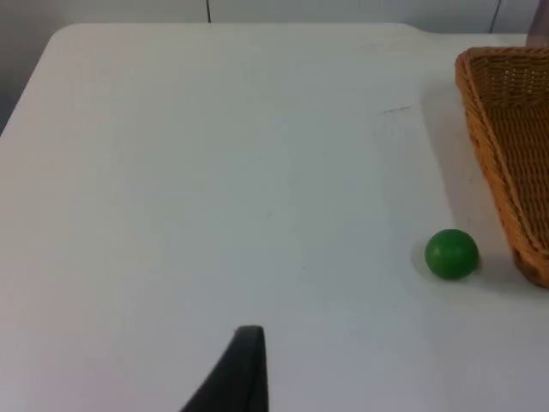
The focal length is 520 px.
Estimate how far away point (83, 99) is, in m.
0.64
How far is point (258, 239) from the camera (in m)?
0.50
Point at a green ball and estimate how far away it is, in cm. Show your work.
Location: (451, 255)
Edges: (437, 232), (466, 276)
Span in the image = √((466 - 437)² + (276 - 232)²) = 53 px
True span ≈ 4.4 cm
Depth = focal length × true span / span in the image = 520 × 4.4 / 53 = 43.2 cm
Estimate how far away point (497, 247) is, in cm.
49.0
